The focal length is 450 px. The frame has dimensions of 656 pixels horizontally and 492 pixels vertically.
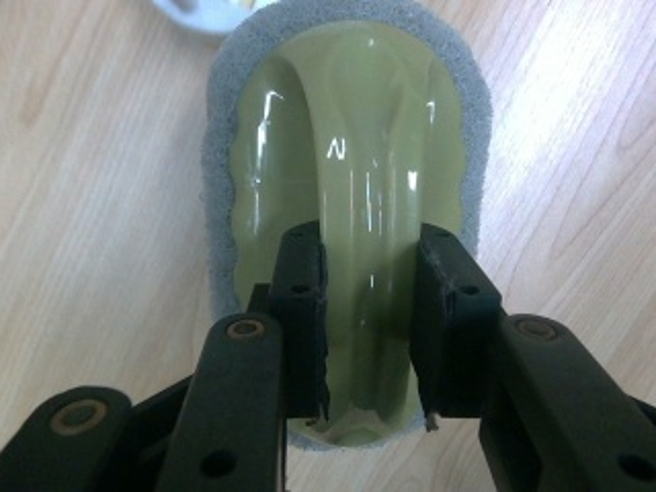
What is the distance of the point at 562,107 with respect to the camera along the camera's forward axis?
0.583 feet

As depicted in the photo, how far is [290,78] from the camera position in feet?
0.305

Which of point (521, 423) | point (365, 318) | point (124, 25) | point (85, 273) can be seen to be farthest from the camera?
point (85, 273)

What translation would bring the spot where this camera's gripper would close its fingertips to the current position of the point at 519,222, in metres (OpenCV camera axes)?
(0.072, -0.017, 0.074)

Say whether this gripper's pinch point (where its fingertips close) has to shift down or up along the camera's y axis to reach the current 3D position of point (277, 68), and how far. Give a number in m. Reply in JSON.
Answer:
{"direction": "up", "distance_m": 0.045}

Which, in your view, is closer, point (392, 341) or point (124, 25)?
point (392, 341)

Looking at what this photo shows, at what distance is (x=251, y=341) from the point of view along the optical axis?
7.0cm

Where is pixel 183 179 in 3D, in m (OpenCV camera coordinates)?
(-0.062, -0.029, 0.191)

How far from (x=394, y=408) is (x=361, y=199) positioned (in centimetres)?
4.9

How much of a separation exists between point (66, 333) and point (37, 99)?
0.346ft

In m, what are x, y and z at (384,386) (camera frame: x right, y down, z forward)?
(0.012, 0.031, 0.098)

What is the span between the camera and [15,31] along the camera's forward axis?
181 mm

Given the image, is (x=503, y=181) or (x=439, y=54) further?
(x=503, y=181)

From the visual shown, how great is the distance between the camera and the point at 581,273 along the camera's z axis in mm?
190

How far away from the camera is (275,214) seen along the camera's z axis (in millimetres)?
105

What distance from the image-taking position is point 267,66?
3.75 inches

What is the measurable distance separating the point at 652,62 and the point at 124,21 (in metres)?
0.210

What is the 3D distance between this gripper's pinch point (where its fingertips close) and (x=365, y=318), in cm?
2.2

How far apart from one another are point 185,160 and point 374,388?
0.439 ft

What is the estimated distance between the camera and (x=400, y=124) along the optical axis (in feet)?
0.286

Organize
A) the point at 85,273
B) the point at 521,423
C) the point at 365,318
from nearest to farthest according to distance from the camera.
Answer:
the point at 521,423, the point at 365,318, the point at 85,273

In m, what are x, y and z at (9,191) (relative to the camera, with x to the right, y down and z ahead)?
(-0.142, -0.024, 0.195)

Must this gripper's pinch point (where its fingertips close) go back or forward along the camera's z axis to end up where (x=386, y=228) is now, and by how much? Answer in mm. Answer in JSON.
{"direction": "back", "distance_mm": 24}

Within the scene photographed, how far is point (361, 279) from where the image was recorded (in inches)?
3.60

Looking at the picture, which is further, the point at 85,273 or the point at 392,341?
the point at 85,273

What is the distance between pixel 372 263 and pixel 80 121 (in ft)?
0.525

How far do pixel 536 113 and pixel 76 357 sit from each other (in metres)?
0.231
